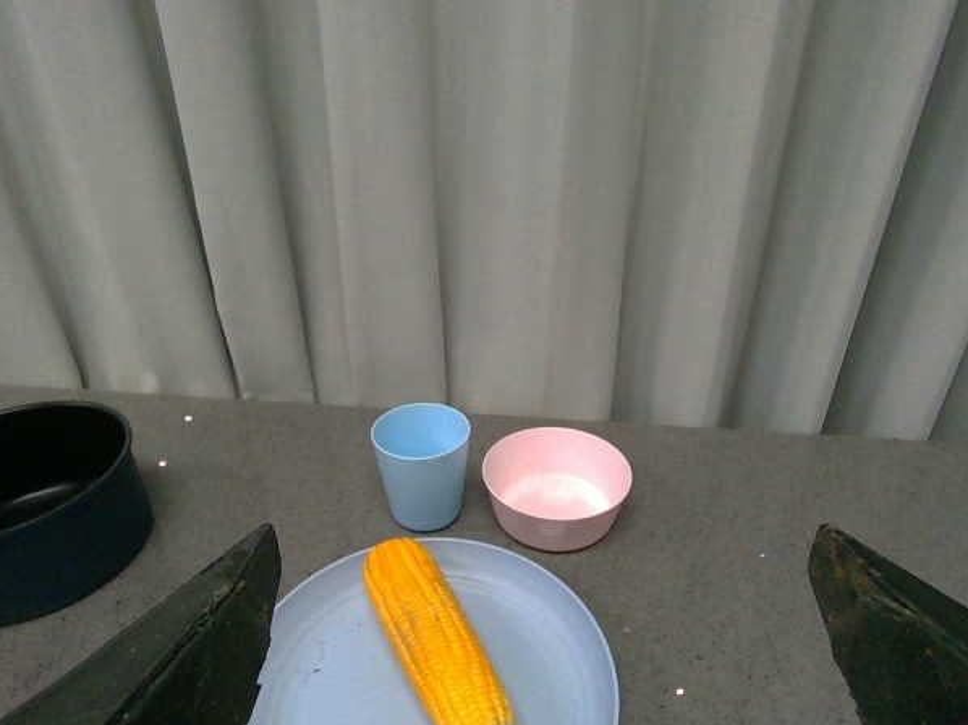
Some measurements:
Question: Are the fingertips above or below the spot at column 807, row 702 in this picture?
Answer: above

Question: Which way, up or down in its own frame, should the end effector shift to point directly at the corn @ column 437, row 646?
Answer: down

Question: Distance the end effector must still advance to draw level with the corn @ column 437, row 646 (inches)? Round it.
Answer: 7

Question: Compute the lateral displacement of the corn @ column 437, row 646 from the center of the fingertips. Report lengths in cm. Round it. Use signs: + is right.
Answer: -3

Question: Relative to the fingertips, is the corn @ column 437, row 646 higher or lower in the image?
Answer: lower

